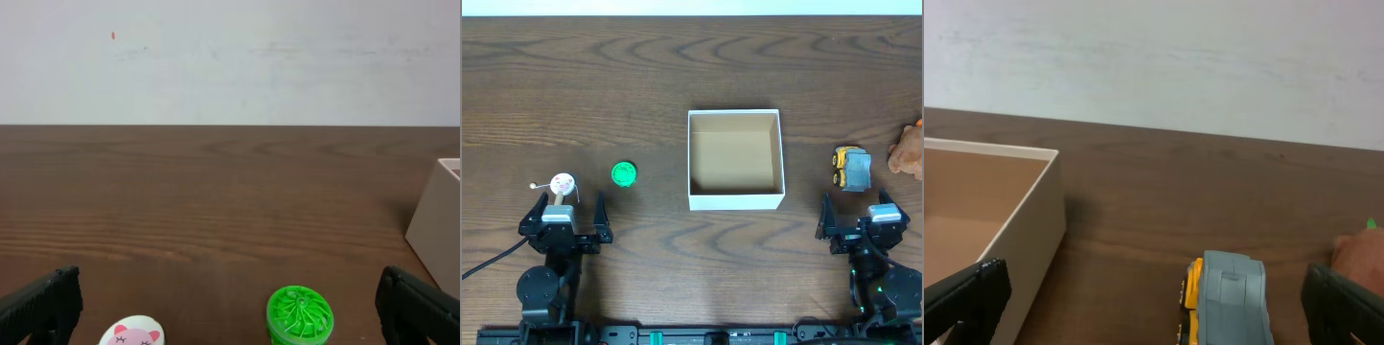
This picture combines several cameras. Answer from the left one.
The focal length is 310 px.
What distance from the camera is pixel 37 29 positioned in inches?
20.26

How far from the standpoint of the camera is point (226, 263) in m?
0.317

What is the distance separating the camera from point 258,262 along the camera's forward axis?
0.319 meters

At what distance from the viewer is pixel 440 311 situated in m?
0.070

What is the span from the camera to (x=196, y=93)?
57.2 centimetres

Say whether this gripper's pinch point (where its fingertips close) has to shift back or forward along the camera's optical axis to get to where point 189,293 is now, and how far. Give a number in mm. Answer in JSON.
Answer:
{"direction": "forward", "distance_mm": 191}

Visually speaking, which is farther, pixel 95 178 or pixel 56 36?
pixel 56 36

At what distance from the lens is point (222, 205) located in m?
0.397

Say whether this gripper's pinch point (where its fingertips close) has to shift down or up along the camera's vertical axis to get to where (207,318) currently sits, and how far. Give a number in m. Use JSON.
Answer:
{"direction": "down", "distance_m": 0.091}

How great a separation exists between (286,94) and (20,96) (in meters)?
0.498

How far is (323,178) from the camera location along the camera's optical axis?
17.84 inches

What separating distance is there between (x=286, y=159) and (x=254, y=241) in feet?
0.627

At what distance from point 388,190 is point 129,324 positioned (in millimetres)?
364

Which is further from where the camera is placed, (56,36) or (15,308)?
(56,36)

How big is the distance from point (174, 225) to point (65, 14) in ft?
1.340

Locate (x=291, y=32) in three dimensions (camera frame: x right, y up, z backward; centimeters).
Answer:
(10.2, 23.3, -51.8)

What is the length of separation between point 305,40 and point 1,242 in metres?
0.518

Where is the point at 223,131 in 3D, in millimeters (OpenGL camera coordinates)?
(-12, 76, -583)

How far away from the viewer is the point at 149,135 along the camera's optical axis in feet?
1.852

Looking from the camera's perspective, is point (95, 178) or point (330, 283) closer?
point (330, 283)

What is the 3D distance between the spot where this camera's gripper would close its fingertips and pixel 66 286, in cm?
4.5

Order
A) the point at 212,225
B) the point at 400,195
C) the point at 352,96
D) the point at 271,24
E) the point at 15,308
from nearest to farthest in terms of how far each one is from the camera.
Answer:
the point at 15,308 → the point at 212,225 → the point at 400,195 → the point at 271,24 → the point at 352,96

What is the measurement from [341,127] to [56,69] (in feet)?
1.767

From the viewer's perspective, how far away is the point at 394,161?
497 millimetres

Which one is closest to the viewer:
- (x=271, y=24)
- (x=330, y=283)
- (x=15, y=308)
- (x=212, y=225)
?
(x=15, y=308)

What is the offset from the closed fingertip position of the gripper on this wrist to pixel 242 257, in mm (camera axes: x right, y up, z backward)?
(15, -54, -228)

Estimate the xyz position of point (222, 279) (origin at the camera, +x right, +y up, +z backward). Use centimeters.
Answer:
(-0.8, -10.3, -29.9)
